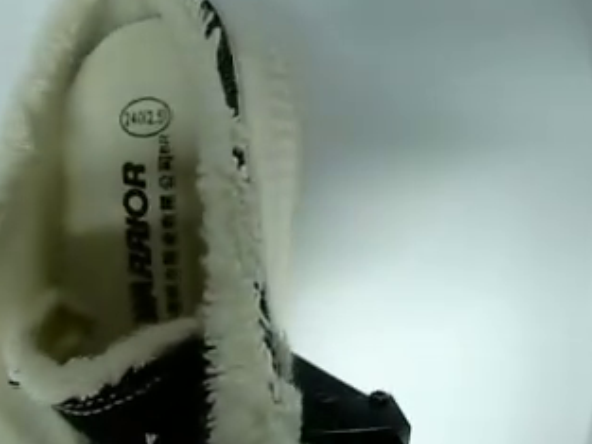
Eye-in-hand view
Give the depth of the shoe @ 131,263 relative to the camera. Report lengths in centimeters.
approximately 10.1 centimeters
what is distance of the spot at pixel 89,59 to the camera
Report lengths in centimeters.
approximately 9.9 centimeters
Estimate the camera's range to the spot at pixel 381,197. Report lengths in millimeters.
approximately 146 millimeters
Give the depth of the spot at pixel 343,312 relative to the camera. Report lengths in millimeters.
approximately 149 millimeters
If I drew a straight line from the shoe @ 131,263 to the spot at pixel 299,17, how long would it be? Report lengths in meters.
approximately 0.106 meters
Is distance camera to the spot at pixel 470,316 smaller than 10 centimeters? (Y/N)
N
